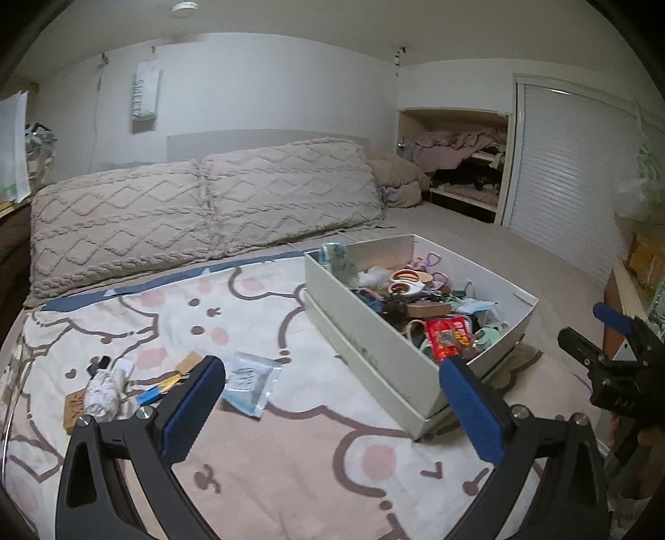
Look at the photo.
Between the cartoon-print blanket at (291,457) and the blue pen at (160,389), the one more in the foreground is the cartoon-print blanket.
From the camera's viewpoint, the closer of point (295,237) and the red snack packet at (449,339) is the red snack packet at (449,339).
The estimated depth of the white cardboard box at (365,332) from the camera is 29.9 centimeters.
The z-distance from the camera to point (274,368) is 33.4 centimeters.
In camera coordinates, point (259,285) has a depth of 51.6 centimeters.
